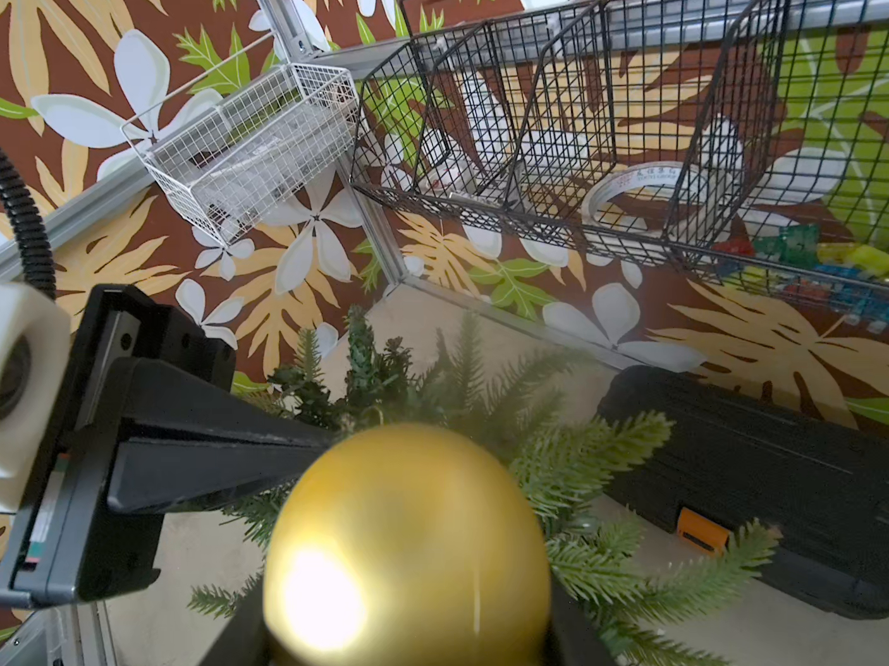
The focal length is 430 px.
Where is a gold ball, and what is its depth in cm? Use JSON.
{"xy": [405, 568], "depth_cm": 6.7}
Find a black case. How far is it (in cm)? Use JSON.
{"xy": [751, 460], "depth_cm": 38.5}
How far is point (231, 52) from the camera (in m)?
0.610
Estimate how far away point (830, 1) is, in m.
0.238
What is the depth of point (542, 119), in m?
0.451
